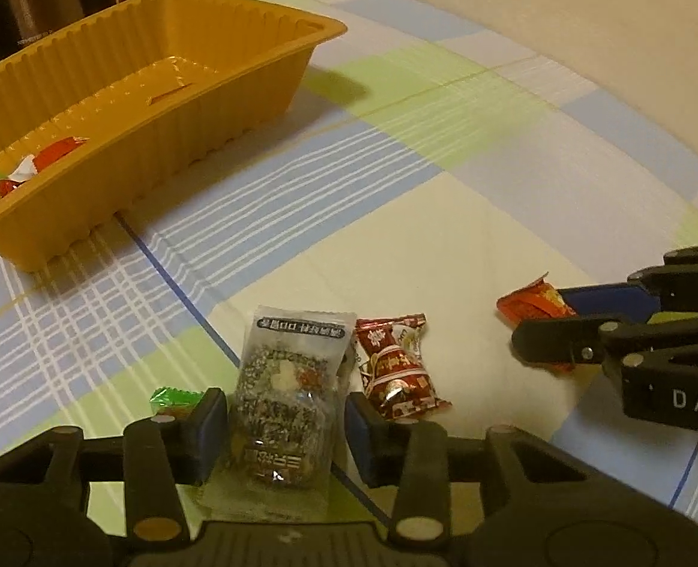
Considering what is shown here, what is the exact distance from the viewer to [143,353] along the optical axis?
0.609 ft

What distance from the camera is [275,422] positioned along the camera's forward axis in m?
0.151

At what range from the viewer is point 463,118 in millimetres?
325

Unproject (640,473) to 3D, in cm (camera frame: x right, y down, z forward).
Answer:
(14.3, 8.7, 16.7)

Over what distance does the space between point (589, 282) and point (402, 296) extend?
11.6 centimetres

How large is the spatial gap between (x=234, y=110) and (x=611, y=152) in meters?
0.307

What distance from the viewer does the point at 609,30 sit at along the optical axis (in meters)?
0.368

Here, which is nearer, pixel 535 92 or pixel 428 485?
pixel 428 485

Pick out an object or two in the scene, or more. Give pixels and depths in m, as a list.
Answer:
- red-and-white candy [397,372]: 0.175 m
- orange plastic tray [241,111]: 0.257 m
- small green candy [175,400]: 0.164 m

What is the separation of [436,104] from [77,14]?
397 millimetres

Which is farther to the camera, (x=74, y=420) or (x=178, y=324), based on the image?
(x=178, y=324)

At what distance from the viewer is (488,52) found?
42.0 cm

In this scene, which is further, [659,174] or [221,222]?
[659,174]

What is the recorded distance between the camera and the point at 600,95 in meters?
0.399

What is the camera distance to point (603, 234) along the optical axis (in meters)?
0.261

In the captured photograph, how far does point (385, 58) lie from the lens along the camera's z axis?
0.380 metres

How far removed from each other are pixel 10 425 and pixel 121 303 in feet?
0.273

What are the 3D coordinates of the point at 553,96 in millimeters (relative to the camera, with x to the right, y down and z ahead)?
(203, -179, 376)
